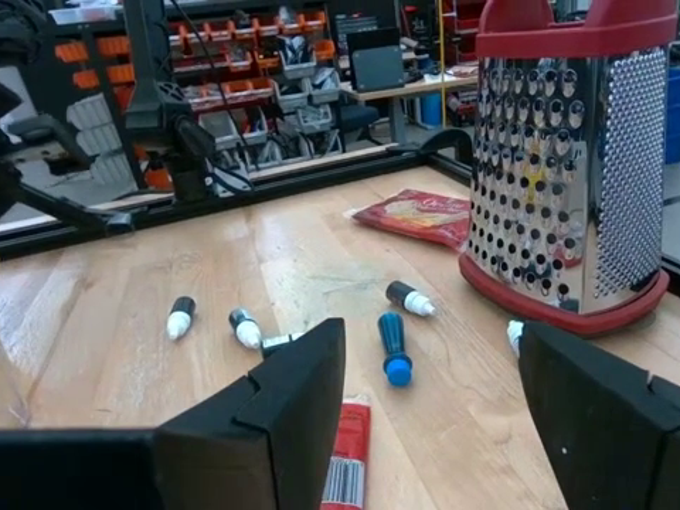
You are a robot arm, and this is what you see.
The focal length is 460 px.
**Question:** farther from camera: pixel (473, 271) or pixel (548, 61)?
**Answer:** pixel (473, 271)

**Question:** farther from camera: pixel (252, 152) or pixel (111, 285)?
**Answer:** pixel (252, 152)

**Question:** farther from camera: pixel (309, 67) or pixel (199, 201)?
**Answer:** pixel (309, 67)

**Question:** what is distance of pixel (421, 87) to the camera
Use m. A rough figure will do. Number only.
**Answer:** 2.20

